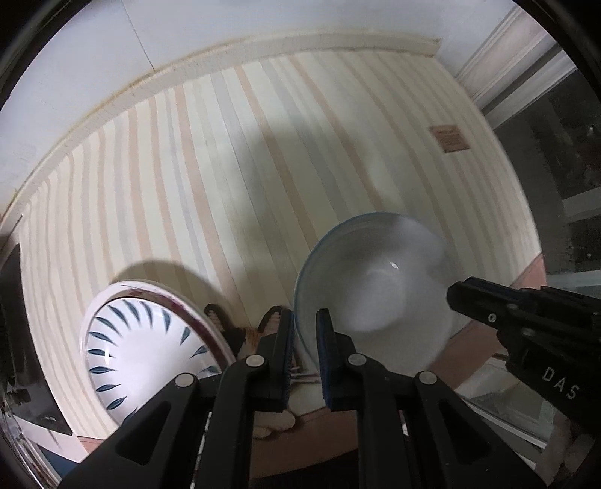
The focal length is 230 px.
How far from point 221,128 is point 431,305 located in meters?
0.307

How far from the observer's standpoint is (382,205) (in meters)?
0.246

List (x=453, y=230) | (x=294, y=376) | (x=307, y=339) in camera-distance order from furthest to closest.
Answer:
(x=453, y=230), (x=294, y=376), (x=307, y=339)

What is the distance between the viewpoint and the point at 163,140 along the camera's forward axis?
241 millimetres

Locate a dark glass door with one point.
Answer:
(556,169)

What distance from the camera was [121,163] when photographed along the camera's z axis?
0.763ft

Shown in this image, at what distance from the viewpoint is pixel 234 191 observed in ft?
0.778

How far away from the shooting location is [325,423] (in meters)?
0.205

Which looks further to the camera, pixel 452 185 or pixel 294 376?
pixel 452 185

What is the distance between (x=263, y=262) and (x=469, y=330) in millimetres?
274

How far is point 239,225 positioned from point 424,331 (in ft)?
0.680

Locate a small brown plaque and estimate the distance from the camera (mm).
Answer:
[450,138], 274 mm

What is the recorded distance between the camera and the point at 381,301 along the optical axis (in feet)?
0.587

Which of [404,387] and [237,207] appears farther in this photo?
[237,207]

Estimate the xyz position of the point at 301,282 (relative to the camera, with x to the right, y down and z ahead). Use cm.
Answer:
(0.0, 2.1, 16.7)

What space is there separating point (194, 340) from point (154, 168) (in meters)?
0.214

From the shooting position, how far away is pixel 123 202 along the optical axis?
0.740 feet

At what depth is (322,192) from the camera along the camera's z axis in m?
0.243

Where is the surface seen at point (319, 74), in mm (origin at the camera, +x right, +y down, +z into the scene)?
(28, -274, 272)
